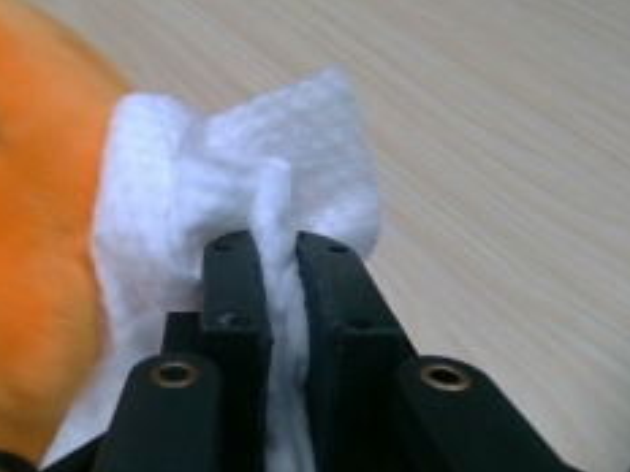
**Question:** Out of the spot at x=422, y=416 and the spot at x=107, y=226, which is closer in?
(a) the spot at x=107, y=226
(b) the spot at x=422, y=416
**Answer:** b

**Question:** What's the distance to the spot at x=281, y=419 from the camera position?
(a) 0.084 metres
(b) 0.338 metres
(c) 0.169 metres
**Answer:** a

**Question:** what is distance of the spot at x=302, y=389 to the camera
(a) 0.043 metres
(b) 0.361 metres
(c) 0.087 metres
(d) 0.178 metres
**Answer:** c

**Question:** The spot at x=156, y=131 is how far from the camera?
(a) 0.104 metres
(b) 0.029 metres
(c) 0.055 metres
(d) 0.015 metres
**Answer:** a

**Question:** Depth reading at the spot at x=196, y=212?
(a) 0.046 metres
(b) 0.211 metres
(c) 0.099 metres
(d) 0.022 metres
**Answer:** c

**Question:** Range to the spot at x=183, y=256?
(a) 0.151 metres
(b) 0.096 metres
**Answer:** b

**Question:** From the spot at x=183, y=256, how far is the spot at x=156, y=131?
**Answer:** 0.025 metres.

